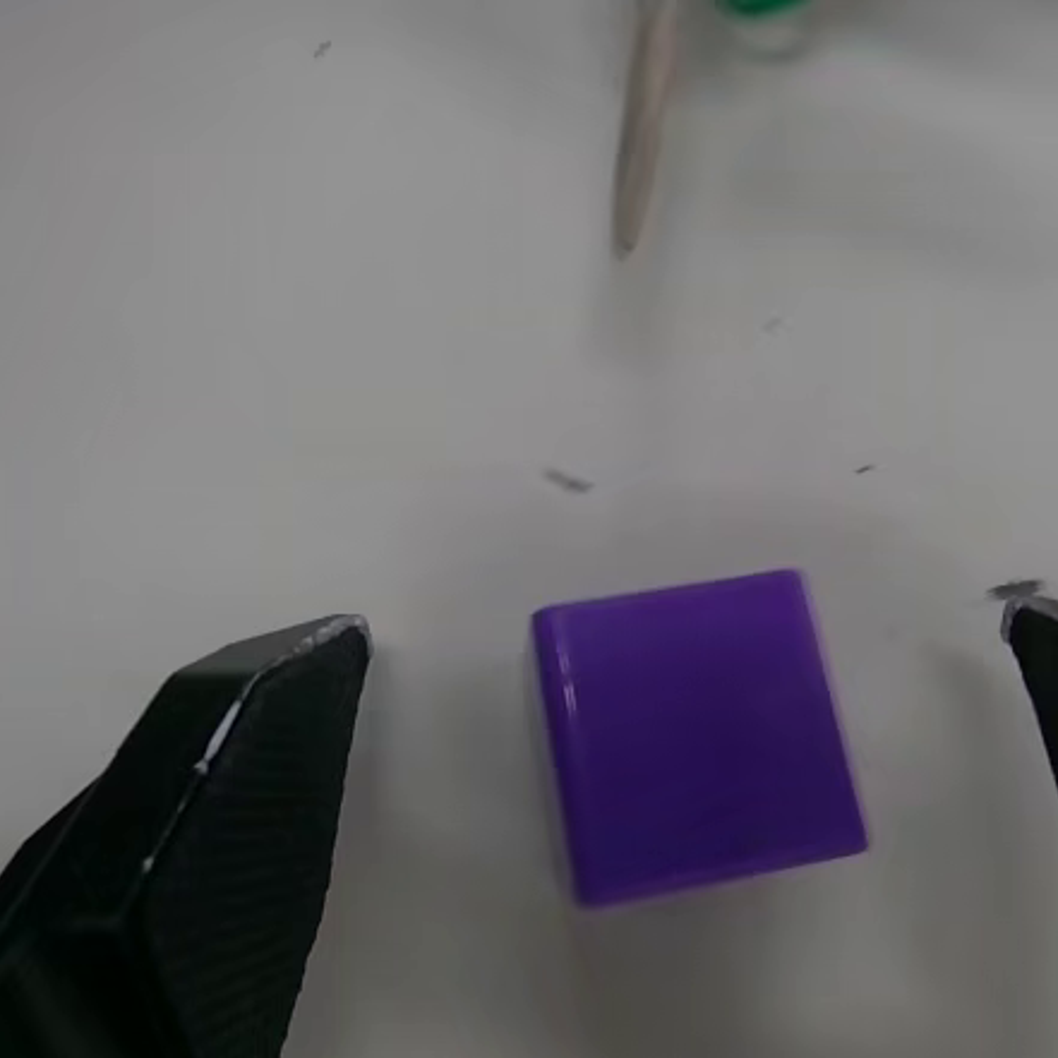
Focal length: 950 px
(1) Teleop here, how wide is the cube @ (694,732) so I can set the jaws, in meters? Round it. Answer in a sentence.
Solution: To grasp the cube @ (694,732), the gripper must open about 0.03 m.
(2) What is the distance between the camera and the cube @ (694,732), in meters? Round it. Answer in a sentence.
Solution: The estimated depth of the cube @ (694,732) from the camera is 0.09 m.
